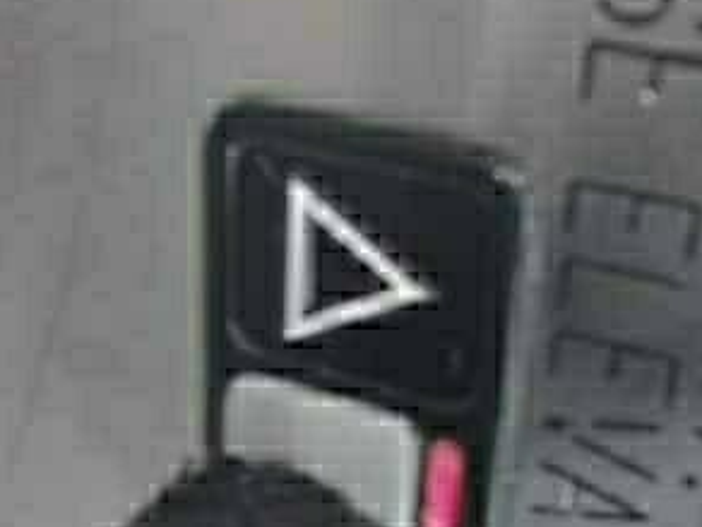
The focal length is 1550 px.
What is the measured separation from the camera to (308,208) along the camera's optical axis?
0.167 meters

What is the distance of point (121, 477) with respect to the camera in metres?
0.197

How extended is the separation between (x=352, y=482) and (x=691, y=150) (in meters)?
0.056

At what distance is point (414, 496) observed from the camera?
17.5 cm

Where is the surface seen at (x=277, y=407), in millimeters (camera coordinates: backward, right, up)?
(-179, -9, -17)

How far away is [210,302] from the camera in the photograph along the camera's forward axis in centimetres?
17.8

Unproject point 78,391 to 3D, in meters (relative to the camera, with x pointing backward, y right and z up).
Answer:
(-0.195, -0.034, -0.016)

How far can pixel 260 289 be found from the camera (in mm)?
174

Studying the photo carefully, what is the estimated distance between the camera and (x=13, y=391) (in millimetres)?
201

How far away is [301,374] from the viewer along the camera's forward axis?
6.93 inches

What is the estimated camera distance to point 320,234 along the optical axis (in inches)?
6.60

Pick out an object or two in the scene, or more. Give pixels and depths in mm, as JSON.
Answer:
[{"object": "call button", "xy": [361, 280], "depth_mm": 168}]
